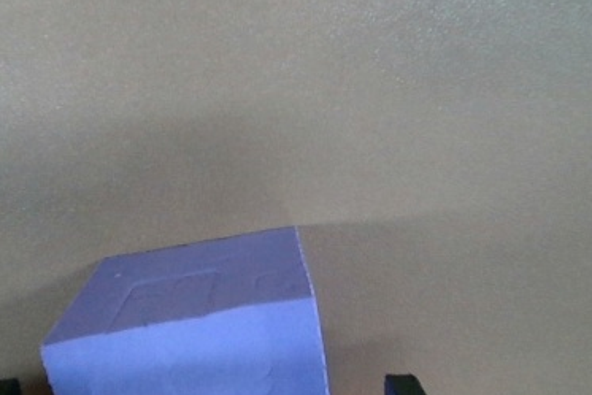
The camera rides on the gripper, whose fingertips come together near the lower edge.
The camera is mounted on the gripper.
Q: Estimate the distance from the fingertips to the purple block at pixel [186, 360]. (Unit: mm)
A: 37 millimetres
